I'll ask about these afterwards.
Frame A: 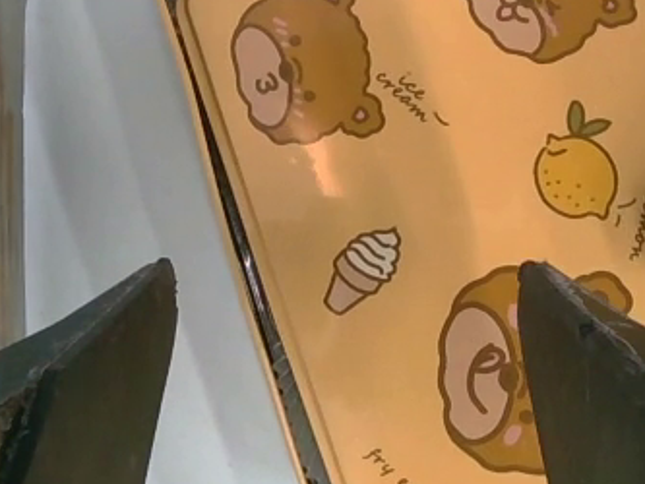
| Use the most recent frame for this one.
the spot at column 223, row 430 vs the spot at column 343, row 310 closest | the spot at column 343, row 310 |
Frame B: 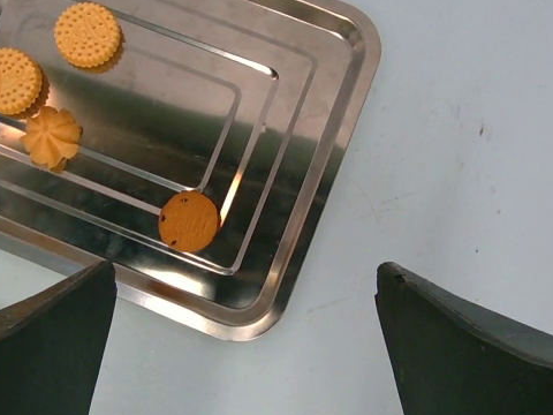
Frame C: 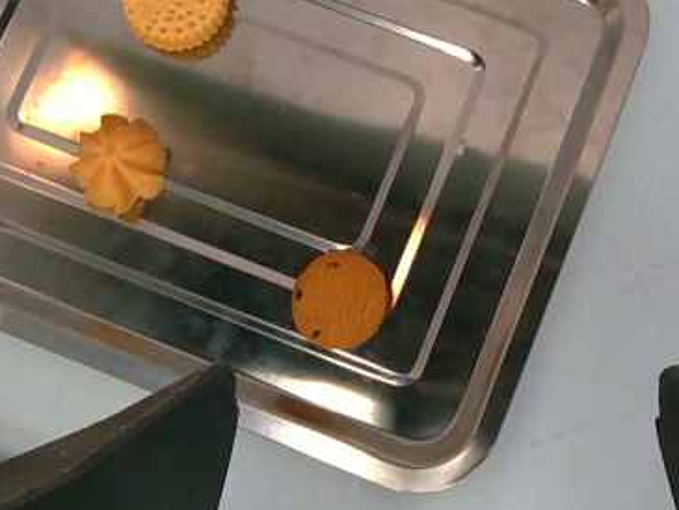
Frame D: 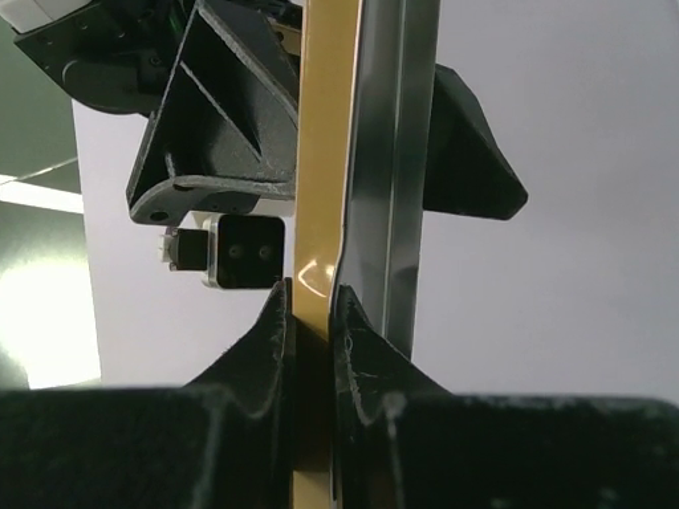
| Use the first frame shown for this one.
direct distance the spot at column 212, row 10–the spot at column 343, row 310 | 3.1 inches |
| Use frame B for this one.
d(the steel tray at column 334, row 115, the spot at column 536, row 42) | 6.5 inches |
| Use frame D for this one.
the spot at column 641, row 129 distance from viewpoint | 24.5 inches |
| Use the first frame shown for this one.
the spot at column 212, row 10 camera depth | 6.8 inches |
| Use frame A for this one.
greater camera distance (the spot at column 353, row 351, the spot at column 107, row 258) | the spot at column 107, row 258 |
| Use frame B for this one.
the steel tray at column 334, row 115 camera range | 13.2 inches |
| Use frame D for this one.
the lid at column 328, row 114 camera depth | 4.4 inches |
